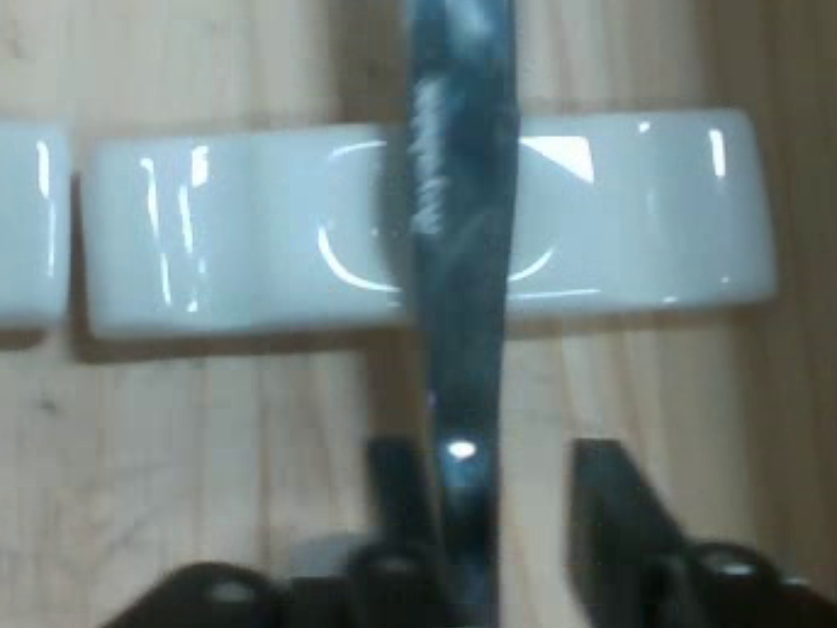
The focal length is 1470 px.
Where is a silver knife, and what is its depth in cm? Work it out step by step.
Pixel: (463, 118)
Edges: (409, 147), (517, 147)
Span in pixels = 517 - 409 = 108 px
True span ≈ 1.8 cm
Depth = focal length · true span / span in pixels = 1470 · 1.8 / 108 = 24.5 cm
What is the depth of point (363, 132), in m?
0.24
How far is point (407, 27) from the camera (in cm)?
25.0
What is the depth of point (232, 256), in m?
0.23
